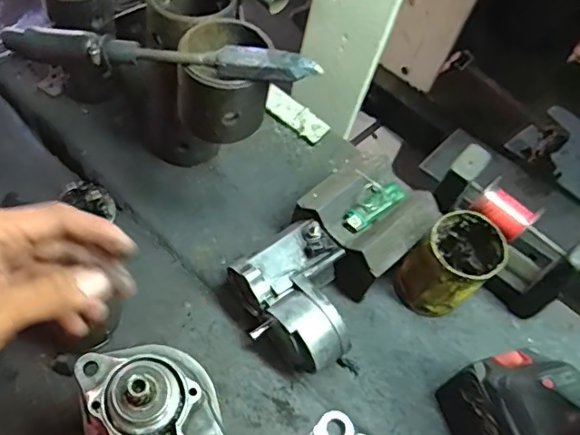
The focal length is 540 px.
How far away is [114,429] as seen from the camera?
1.185ft

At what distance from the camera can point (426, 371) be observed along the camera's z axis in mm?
610

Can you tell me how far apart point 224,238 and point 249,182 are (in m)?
0.09

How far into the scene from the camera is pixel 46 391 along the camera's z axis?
0.54 meters

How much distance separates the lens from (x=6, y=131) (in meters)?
0.69

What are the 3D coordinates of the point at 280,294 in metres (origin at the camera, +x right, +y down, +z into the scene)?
(-0.011, 0.079, 0.550)

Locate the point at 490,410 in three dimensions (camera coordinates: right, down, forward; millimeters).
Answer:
(179, 176, 508)

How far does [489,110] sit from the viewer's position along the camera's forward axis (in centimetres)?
196.8

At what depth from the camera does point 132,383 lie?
1.129ft

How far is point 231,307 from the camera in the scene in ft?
1.98

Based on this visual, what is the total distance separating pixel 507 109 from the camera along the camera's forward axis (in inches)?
76.73

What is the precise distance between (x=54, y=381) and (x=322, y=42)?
62.4cm

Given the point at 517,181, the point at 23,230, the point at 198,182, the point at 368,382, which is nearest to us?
the point at 23,230

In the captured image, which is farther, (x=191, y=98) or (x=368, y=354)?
(x=368, y=354)

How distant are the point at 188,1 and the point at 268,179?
241 millimetres

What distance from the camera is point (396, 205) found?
0.61m

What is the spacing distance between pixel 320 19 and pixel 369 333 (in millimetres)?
480

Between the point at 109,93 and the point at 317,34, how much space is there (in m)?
0.34

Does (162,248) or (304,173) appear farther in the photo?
(304,173)

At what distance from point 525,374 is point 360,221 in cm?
21.1

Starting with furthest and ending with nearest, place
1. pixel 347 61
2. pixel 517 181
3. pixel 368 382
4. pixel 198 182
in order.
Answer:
pixel 517 181 → pixel 347 61 → pixel 198 182 → pixel 368 382

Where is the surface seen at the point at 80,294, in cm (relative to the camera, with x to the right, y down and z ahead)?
(-11.8, 4.3, 28.8)

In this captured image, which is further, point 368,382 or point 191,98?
point 368,382
